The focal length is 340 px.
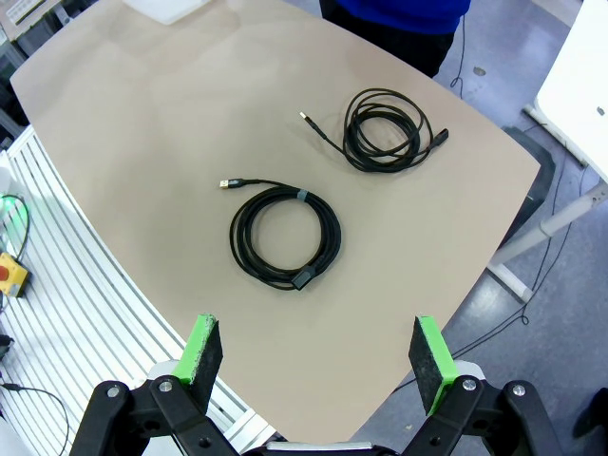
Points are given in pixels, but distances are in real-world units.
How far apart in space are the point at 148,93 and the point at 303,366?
0.553m

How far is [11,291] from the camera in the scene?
0.561 metres

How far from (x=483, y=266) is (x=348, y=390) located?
25.9 cm

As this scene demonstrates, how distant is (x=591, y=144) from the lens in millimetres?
530

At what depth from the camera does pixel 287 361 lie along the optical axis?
423 millimetres

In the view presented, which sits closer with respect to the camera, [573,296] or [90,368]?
[90,368]

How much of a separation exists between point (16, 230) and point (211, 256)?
2.088 ft

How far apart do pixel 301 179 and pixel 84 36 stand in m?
0.753

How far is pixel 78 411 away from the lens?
52.7 centimetres

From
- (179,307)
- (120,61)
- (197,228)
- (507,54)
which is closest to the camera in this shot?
(179,307)

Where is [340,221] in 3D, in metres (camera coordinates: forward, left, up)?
(0.479, -0.048, 0.022)

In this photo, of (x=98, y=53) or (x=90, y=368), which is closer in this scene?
(x=90, y=368)

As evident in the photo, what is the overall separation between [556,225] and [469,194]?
24.79 inches

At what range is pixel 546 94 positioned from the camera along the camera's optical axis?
0.569 metres

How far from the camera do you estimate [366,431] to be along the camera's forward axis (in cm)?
114.2

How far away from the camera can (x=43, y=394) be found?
535 millimetres

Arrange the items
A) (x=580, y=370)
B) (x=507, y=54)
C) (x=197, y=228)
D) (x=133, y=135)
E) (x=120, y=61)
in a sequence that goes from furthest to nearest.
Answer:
1. (x=507, y=54)
2. (x=580, y=370)
3. (x=120, y=61)
4. (x=133, y=135)
5. (x=197, y=228)

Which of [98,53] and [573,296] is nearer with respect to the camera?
[98,53]

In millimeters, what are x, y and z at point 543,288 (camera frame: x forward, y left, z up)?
(1279, -1074, -230)

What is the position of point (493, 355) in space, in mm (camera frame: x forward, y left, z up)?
(1212, -773, -488)

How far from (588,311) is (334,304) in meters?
1.561

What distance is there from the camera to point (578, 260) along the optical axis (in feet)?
4.286

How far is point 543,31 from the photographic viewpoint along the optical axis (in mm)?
1849
